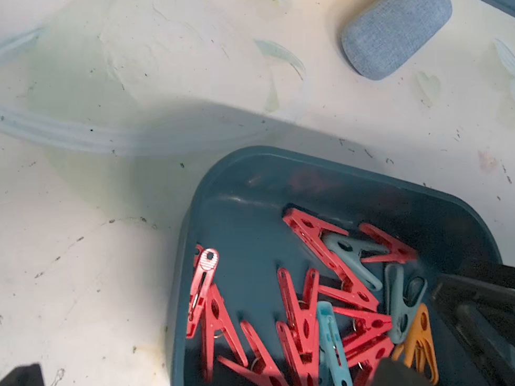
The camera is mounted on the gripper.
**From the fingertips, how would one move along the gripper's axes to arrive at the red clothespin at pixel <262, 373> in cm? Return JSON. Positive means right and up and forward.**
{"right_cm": 3.6, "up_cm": -13.4, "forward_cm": 9.0}

